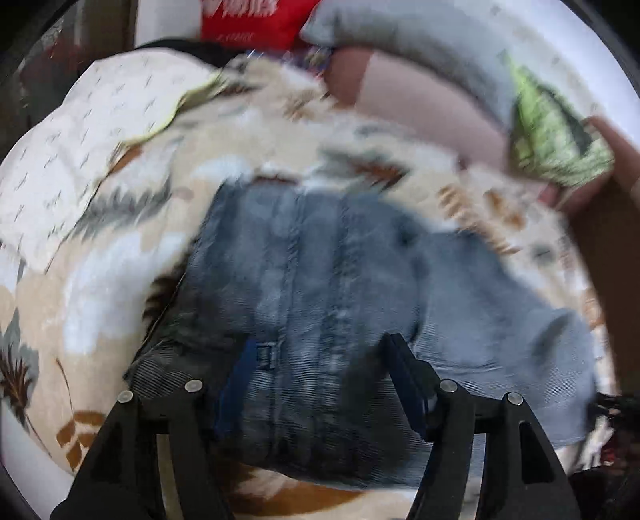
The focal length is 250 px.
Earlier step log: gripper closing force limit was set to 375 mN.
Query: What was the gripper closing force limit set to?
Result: 375 mN
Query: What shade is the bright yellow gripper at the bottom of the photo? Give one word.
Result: Black
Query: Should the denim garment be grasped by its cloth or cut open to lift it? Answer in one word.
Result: Cloth
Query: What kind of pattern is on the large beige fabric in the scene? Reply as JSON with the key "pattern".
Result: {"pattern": "leaves"}
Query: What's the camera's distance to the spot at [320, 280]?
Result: ~14 centimeters
